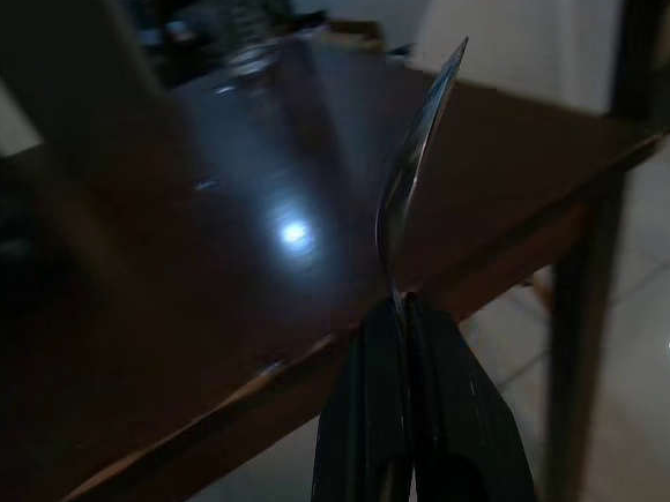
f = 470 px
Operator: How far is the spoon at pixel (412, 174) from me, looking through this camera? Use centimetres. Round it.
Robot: 10cm
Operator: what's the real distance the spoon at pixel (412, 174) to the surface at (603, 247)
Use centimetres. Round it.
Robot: 34cm
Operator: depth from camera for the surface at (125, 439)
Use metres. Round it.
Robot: 0.25m
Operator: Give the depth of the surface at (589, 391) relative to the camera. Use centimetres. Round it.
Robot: 52cm
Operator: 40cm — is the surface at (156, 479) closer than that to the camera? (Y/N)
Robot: Y
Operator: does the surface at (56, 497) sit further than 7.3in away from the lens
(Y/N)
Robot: Y
